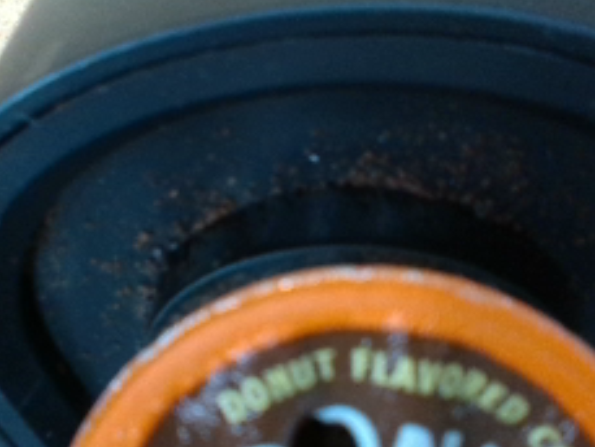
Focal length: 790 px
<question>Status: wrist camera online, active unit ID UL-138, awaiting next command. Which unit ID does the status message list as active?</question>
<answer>UL-138</answer>
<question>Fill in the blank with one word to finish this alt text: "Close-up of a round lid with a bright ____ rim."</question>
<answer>Orange</answer>
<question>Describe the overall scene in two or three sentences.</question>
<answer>A round lid with an orange rim and a brown label sits in the lower part of a blurry close-up, with the words "DONUT FLAVORED" printed on it. It rests in a dark, rounded plastic holder whose surface is dusted with brown specks. A small patch of a lighter background shows at the top left.</answer>
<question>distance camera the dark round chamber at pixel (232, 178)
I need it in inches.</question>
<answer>4</answer>
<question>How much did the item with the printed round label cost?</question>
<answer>The photo can't tell us what it cost.</answer>
